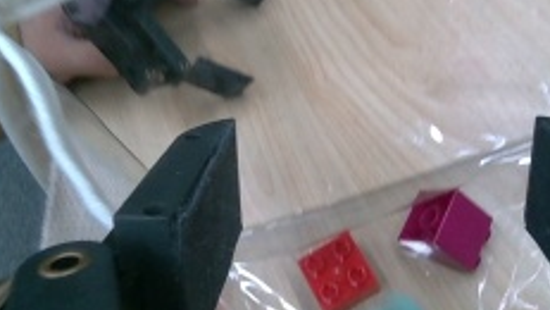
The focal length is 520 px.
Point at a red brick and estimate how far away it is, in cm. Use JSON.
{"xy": [336, 270], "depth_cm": 26.4}
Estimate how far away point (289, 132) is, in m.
0.332
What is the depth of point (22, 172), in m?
1.147
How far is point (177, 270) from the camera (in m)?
0.067
